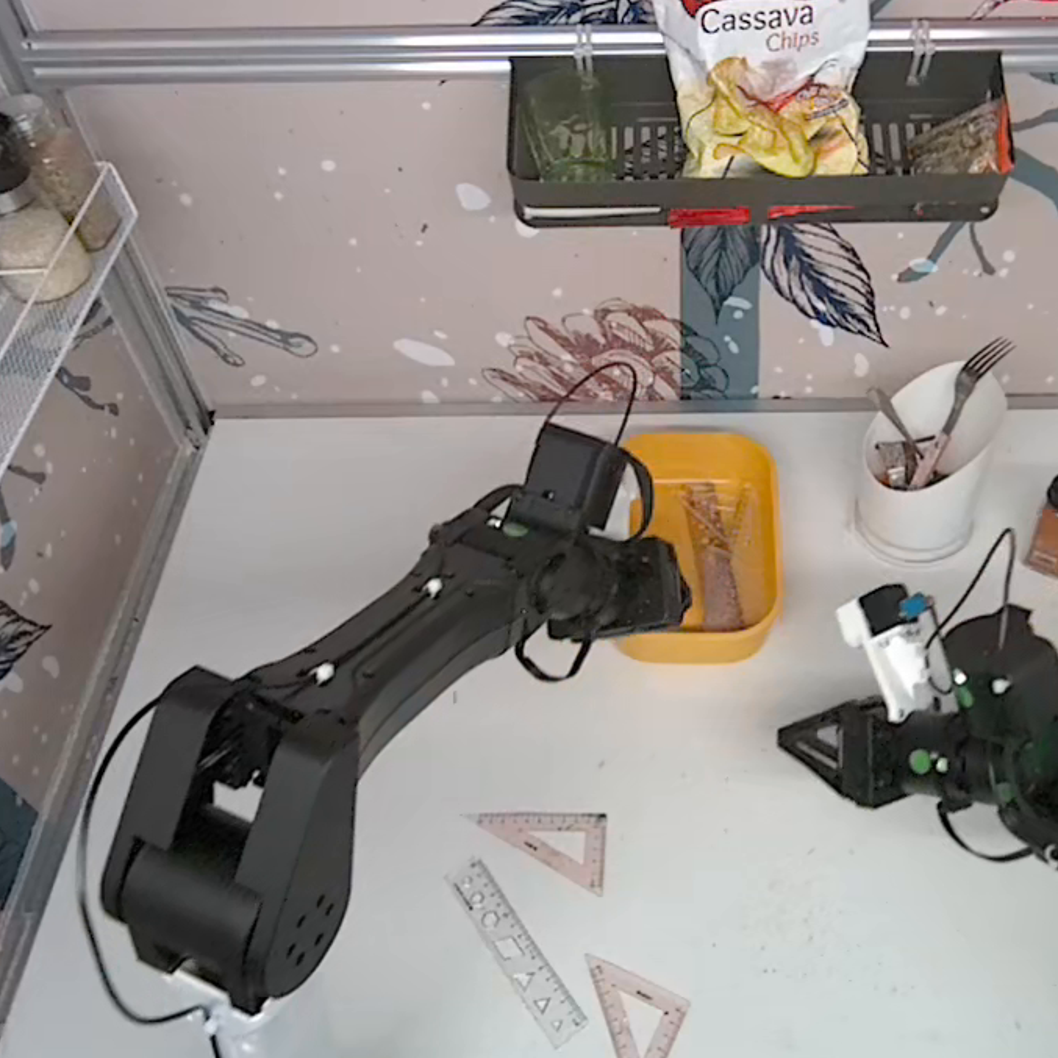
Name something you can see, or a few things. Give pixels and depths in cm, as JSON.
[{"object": "clear grey stencil ruler", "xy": [719, 994], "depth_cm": 84.6}]
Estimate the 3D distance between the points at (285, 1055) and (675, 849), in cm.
40.1
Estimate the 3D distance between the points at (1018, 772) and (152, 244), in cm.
94.0
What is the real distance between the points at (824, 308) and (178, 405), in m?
0.704
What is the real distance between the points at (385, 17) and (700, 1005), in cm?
81.8
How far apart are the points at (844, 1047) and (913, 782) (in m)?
0.228
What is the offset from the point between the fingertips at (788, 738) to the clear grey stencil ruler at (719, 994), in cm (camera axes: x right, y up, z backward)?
-5.2, -19.0, 0.6
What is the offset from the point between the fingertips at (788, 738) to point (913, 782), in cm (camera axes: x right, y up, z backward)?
7.4, -1.0, 9.3
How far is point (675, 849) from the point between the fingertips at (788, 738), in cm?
14.5
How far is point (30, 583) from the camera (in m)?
1.002
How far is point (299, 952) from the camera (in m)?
0.506
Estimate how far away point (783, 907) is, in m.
0.886
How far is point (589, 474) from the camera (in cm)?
75.2
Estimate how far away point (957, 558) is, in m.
1.094
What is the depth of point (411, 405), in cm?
127.6
